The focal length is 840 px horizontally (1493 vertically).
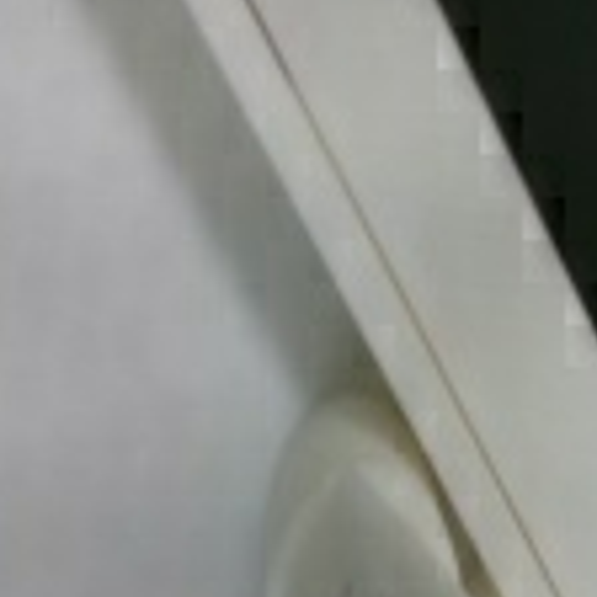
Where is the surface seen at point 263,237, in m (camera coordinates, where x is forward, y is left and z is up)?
(0.157, 0.006, 0.006)

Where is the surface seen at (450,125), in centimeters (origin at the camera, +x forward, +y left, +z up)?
(12.9, -2.3, 1.5)

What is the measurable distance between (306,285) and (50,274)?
0.046 m

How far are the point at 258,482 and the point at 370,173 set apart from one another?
48 millimetres

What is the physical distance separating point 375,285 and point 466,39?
0.131 feet

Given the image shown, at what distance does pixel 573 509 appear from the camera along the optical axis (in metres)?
0.135

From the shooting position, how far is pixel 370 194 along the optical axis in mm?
130

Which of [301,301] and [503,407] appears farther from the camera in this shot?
[301,301]

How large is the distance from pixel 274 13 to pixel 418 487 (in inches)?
1.91

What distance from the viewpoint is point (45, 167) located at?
155 millimetres

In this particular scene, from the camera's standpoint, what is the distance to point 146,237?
0.157 m

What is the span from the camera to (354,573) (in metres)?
0.104

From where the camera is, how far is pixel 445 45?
0.418 feet

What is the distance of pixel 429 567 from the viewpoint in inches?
4.79

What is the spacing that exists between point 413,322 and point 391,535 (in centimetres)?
2.3

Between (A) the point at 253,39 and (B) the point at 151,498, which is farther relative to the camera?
(B) the point at 151,498

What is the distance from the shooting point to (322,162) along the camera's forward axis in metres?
0.129

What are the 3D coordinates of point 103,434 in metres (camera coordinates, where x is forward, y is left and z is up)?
(0.160, 0.036, -0.014)

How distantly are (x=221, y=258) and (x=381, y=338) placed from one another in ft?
0.124

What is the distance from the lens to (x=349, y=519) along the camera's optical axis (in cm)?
11.5

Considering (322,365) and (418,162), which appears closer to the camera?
(418,162)
